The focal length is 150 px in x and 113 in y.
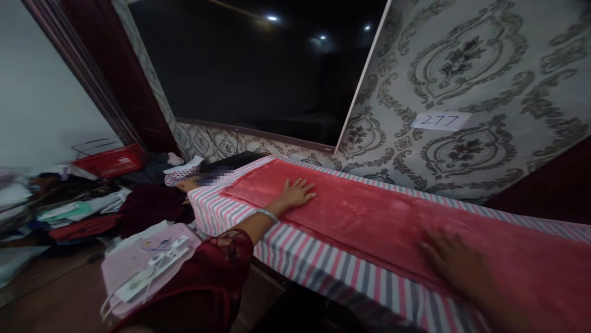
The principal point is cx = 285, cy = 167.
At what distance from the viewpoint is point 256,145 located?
100.2cm

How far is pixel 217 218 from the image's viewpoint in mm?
494

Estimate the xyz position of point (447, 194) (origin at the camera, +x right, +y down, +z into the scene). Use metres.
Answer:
(0.691, 0.153, 0.632)

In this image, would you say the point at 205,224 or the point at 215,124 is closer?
the point at 205,224

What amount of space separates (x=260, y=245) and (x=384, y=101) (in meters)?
0.763

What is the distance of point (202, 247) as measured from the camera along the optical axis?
0.832ft

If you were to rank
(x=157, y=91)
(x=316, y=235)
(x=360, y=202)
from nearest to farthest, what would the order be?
(x=316, y=235)
(x=360, y=202)
(x=157, y=91)

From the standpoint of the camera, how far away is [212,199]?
52.5 centimetres

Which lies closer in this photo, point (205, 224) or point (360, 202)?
point (360, 202)

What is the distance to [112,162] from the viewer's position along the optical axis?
1.181m

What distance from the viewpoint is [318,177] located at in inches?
25.43

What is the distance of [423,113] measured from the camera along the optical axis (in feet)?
1.688

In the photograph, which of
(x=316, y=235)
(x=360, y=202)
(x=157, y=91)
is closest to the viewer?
(x=316, y=235)

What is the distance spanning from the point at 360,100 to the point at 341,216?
22.07 inches

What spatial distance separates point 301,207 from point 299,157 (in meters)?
0.465

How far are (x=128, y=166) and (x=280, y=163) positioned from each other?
1368 mm

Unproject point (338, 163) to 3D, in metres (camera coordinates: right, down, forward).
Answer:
(0.281, -0.023, 0.782)

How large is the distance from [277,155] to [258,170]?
297 millimetres

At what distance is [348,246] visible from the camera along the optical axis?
1.233ft

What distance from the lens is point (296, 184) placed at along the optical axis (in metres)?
0.535

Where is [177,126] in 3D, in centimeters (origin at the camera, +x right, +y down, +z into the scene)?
(-101.7, -49.7, 140.9)

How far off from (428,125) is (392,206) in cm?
39.6

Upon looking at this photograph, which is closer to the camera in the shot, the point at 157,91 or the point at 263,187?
the point at 263,187
